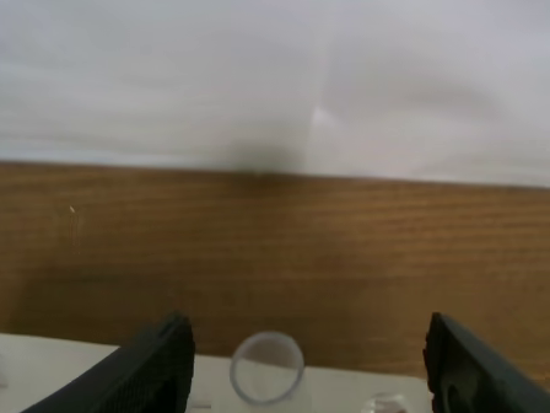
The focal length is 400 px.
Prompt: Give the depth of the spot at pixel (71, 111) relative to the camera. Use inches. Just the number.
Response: 10.1

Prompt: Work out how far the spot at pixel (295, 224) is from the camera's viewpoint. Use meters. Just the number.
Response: 0.268

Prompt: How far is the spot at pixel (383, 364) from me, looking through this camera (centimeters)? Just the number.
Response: 21.8

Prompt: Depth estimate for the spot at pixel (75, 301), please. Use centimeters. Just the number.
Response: 23.2

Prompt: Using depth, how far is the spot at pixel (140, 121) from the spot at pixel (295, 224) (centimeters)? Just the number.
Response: 11.8

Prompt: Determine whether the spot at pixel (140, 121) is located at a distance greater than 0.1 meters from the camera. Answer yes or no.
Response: yes

